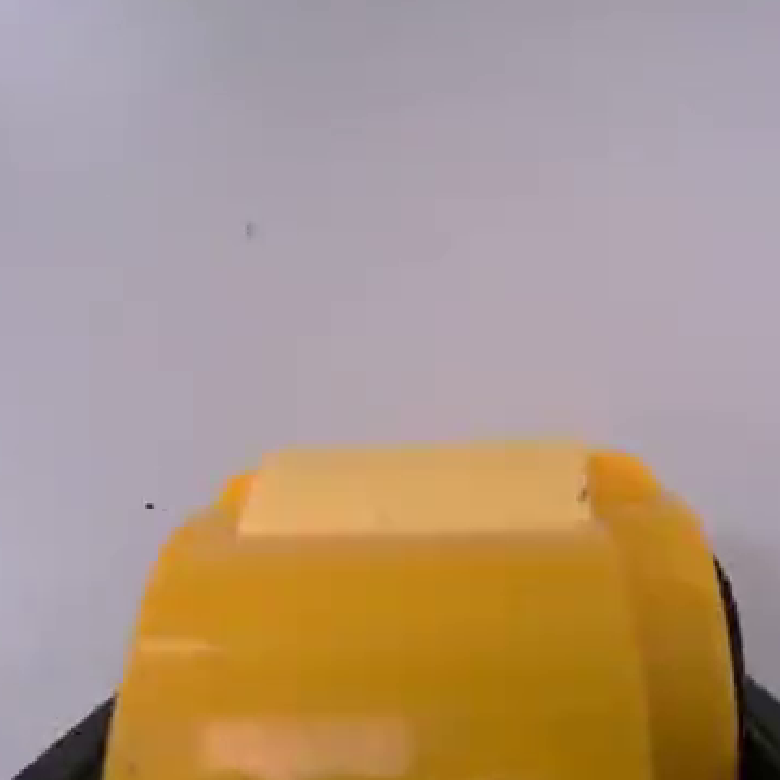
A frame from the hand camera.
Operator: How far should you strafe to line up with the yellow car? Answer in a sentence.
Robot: Lining my fingers up with the yellow car takes a sideways move of 0.4cm to the left.
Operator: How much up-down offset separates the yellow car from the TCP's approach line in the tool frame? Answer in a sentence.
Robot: The up/down move of the end effector in its own frame that lines it up with the yellow car is 2.9cm up.
